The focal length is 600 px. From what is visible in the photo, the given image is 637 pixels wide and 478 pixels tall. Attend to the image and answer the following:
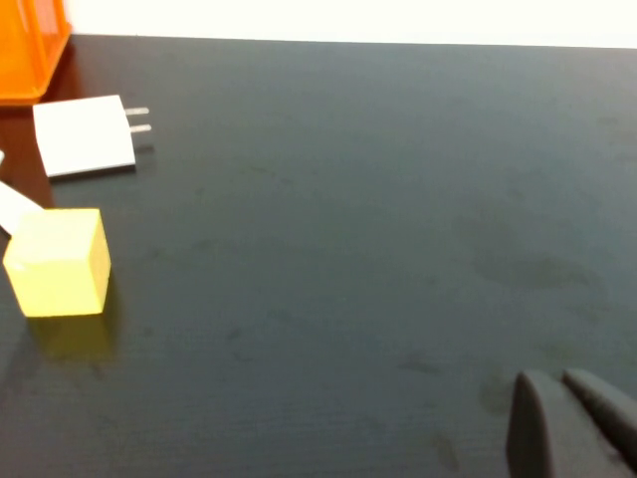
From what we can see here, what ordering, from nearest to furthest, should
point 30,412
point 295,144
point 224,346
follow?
point 30,412 < point 224,346 < point 295,144

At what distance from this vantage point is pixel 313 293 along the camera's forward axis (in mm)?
305

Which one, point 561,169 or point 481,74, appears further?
point 481,74

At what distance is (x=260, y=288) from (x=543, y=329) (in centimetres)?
14.2

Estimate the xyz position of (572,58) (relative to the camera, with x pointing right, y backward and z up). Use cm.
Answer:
(23.1, -54.9, 17.5)

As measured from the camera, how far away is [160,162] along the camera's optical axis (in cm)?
38.1

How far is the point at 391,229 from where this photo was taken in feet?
1.145

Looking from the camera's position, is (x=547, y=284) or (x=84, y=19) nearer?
(x=547, y=284)

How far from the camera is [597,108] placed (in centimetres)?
48.1

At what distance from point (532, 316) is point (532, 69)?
0.302m

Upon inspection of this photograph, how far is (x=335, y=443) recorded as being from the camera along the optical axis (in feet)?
0.798

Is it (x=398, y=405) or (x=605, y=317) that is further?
(x=605, y=317)

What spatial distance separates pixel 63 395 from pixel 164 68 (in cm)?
30.5

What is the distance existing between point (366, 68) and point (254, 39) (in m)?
0.106

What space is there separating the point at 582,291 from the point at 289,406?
6.75 inches

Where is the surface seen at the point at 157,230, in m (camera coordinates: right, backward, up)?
(-0.087, -0.333, 0.012)

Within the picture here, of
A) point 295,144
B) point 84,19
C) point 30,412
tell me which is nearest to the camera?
point 30,412

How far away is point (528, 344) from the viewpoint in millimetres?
290

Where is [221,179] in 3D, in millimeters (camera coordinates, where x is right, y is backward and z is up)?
(-59, -373, 45)

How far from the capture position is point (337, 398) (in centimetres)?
25.9

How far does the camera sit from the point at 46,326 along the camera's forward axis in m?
0.277

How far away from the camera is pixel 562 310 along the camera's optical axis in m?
0.309

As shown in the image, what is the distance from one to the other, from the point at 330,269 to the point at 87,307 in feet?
0.398
